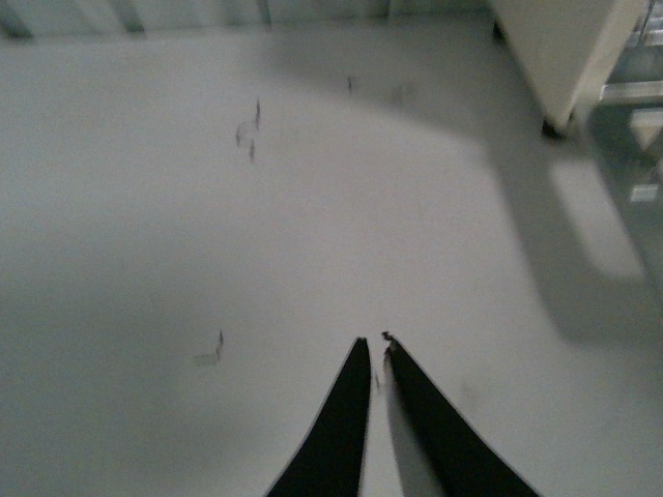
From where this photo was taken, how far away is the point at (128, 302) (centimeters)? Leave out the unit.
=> 26.1
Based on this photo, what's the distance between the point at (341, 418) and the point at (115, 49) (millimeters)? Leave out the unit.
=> 513
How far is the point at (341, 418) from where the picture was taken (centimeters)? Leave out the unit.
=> 7.1
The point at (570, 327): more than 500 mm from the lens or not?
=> nope
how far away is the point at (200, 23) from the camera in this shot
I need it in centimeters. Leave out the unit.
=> 41.7
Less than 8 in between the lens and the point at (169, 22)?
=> nope
